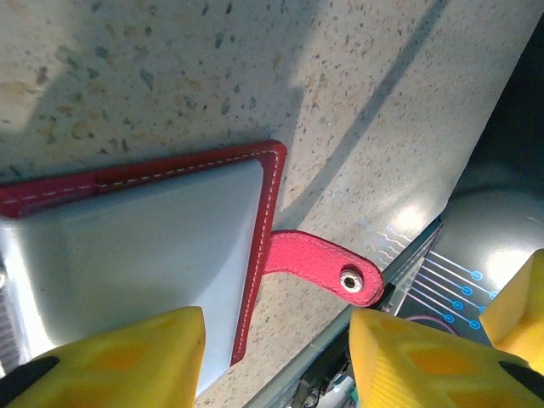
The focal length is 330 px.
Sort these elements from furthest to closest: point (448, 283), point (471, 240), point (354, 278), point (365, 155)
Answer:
point (448, 283) > point (471, 240) > point (365, 155) > point (354, 278)

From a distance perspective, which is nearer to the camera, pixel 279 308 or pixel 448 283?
pixel 279 308

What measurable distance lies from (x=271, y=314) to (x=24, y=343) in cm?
12.6

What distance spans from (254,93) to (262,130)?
0.042 ft

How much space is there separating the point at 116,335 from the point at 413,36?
16.5 cm

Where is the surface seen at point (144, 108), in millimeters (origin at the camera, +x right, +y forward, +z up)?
(-27, 69, 20)

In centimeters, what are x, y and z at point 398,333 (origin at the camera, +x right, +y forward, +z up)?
(2.8, 7.3, -2.9)

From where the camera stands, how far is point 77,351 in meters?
0.07

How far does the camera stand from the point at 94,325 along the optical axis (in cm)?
7.3

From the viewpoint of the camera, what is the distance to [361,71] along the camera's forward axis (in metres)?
0.13

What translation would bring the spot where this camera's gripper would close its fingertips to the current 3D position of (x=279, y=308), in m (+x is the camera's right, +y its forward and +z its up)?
(0.003, 0.087, -0.023)

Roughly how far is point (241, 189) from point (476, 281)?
62.0 cm

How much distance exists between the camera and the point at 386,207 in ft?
0.83

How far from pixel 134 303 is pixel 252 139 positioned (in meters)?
0.06

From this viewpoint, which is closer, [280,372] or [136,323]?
[136,323]

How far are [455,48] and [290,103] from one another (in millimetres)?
160

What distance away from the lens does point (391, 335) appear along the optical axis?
7.2cm

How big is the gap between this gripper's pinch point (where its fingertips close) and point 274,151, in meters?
0.05

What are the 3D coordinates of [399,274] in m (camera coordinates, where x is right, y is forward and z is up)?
(0.184, 0.477, -0.103)

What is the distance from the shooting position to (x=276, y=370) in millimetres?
230

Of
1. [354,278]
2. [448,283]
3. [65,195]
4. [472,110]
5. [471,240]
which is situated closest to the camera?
[65,195]

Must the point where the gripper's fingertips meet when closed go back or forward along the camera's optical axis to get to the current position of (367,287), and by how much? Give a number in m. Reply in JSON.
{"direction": "forward", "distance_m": 0.034}

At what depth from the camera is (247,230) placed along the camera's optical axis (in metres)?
0.10

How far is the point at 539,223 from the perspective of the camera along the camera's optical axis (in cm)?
49.4

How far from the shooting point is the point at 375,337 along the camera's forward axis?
72mm

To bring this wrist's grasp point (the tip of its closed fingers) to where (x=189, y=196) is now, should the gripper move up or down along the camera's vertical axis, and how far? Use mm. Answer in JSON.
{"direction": "up", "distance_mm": 36}
